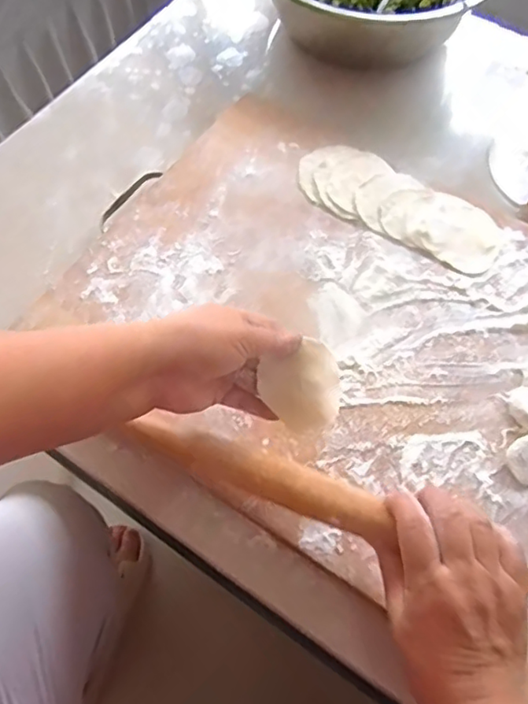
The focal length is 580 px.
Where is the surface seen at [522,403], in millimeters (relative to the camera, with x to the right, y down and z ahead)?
(197, 39, 449)

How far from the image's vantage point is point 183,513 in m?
0.444

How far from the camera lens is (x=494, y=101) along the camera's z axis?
2.094ft

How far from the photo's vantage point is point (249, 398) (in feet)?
1.354

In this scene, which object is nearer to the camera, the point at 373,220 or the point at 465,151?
the point at 373,220

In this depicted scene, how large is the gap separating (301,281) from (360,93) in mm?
269

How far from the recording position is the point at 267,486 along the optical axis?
1.261ft

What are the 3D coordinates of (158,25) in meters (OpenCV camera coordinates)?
(-0.126, -0.389, 0.675)

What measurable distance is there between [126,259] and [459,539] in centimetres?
34.5

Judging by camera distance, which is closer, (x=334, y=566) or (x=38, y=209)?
(x=334, y=566)

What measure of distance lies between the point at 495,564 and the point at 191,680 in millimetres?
605

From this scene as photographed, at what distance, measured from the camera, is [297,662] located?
31.36 inches

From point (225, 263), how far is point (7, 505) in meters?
0.263

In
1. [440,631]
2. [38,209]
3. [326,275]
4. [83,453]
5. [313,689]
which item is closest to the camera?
[440,631]

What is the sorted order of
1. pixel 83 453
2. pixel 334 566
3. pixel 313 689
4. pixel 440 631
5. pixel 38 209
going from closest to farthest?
pixel 440 631 < pixel 334 566 < pixel 83 453 < pixel 38 209 < pixel 313 689

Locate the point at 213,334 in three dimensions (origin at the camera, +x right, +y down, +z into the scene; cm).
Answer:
(-3.1, -1.1, 35.5)

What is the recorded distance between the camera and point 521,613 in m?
0.330

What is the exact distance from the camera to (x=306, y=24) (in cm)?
63.0

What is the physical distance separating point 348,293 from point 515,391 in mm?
153

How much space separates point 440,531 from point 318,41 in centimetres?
52.8

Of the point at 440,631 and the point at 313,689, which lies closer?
the point at 440,631

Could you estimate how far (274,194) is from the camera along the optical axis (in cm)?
54.2

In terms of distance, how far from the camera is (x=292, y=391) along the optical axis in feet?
1.328
